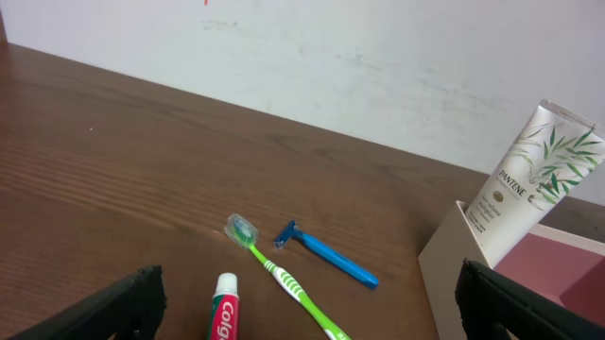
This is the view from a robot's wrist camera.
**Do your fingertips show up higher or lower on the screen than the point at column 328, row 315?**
In the picture, the fingertips appear higher than the point at column 328, row 315.

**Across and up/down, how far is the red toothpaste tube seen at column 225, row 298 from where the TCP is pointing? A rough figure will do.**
In the wrist camera view, aligning the jaws with the red toothpaste tube seen at column 225, row 298 takes a move of 2 in to the left and 5 in down.

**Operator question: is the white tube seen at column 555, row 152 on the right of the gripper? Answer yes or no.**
yes

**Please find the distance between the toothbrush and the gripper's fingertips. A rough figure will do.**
From the end effector fingertips to the toothbrush it is 9 in.

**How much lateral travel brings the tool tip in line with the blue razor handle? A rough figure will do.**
The TCP must translate sideways to align with the blue razor handle, by 1 in to the right.

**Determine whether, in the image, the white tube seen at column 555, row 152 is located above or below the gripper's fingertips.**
In the image, the white tube seen at column 555, row 152 is above the gripper's fingertips.

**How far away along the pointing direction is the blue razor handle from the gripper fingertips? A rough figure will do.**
The fingertips would draw level with the blue razor handle after a forward move of 7 in.

